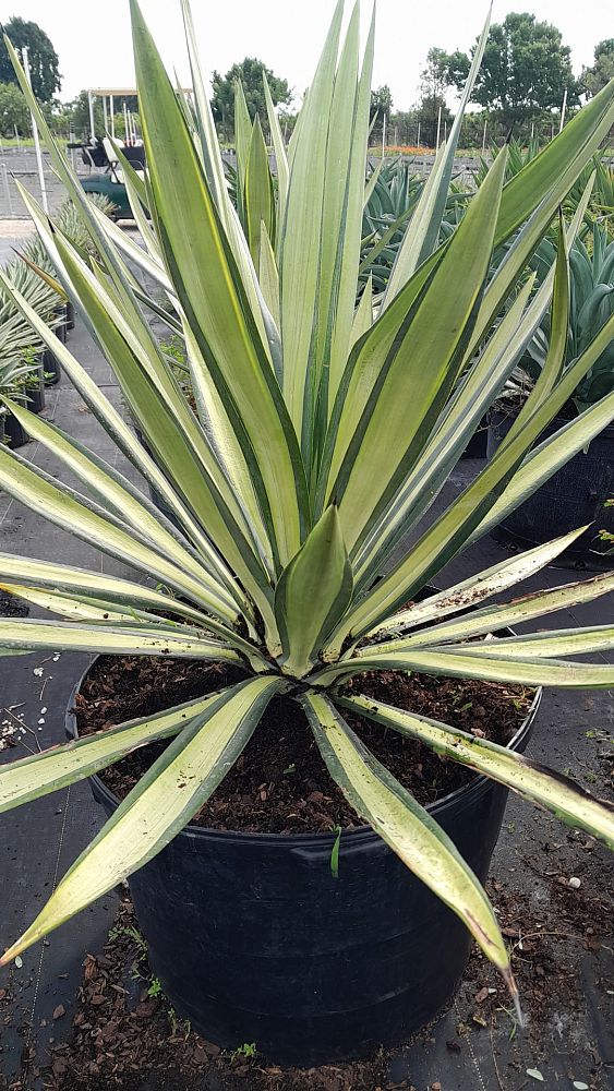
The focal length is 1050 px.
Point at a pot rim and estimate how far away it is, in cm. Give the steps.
Location: (310, 838)
Edge pixels: (91, 782), (503, 786)
Span in pixels = √((503 − 91)² + (786 − 782)²) = 412 px
Real span ≈ 43.9 cm
Depth = focal length × real span / span in pixels = 1050 × 43.9 / 412 = 111.9 cm
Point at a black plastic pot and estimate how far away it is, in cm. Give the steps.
Location: (309, 931)
Edge pixels: (148, 947), (485, 875)
Span in pixels = √((485 − 148)² + (947 − 875)²) = 345 px
Real span ≈ 39.1 cm
Depth = focal length × real span / span in pixels = 1050 × 39.1 / 345 = 119.0 cm
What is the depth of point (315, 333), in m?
1.141
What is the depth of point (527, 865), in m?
1.510
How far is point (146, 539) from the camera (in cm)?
123.7
